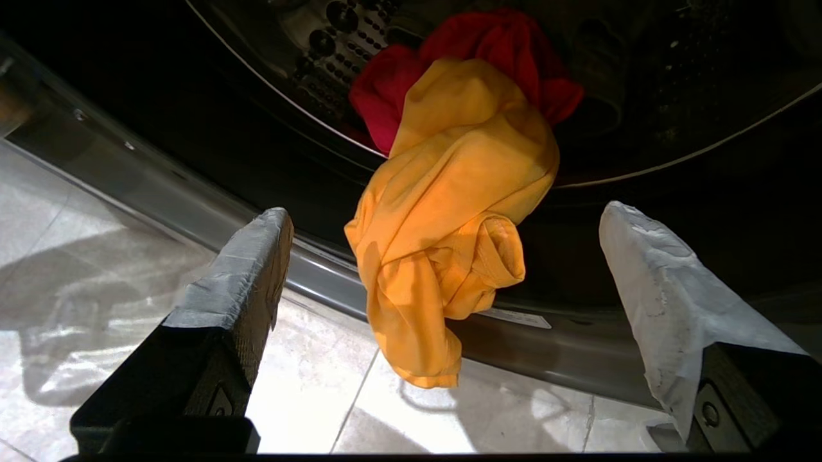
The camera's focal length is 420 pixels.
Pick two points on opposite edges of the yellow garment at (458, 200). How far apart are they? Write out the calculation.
Actual size ≈ 22.2 cm
Endpoints: (386, 357), (513, 81)
Size in pixels = sqrt((513 - 386)^2 + (357 - 81)^2) = 304 px
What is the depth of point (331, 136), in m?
0.36
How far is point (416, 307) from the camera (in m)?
0.28
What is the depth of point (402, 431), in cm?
61.8
